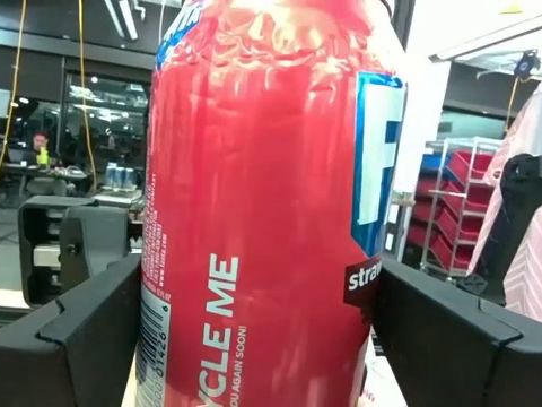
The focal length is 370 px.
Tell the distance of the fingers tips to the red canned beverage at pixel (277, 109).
~5.4 cm.

